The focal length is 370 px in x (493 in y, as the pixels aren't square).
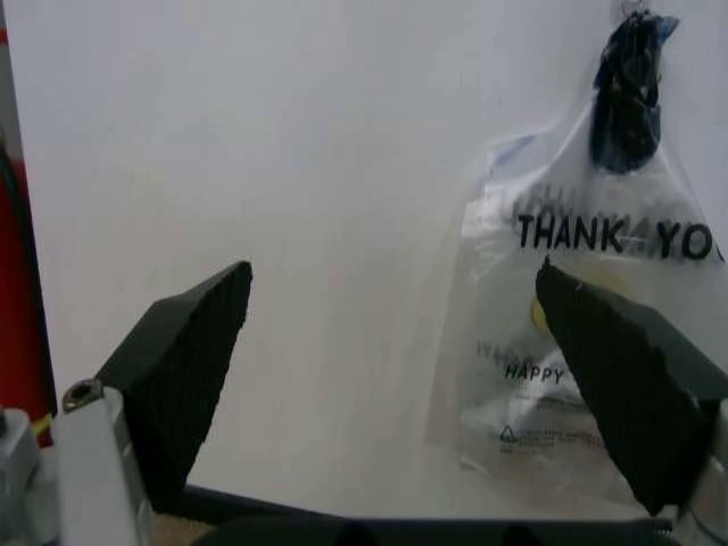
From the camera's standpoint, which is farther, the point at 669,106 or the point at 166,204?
the point at 166,204

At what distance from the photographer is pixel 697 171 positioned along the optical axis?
446 millimetres

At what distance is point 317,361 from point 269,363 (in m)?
0.076

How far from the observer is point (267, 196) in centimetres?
50.5

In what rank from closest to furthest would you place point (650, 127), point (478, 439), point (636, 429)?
point (636, 429) < point (650, 127) < point (478, 439)

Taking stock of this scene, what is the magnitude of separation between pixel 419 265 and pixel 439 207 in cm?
6.4

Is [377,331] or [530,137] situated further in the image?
[377,331]

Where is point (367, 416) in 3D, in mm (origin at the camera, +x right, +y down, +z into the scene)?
(9, 162, 559)

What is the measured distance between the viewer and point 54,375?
23.96 inches

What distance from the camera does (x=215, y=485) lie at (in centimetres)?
61.7

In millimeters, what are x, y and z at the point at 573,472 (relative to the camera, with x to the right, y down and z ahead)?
(272, 192, 473)

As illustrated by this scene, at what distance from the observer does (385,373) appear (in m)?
0.541

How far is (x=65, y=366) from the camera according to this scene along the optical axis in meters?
0.600

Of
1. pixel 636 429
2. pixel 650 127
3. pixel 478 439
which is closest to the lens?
pixel 636 429

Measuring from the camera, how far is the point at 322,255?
0.514m

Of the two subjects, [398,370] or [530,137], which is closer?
[530,137]

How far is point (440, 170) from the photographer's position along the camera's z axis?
1.556 feet

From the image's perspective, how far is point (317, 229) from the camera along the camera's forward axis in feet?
1.663

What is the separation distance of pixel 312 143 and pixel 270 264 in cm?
14.0

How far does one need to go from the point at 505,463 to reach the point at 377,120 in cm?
37.1

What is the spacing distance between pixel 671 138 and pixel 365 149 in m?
0.367

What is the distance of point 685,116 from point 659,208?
10.1cm

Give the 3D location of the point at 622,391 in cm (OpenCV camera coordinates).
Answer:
(6.3, 2.1, 8.9)
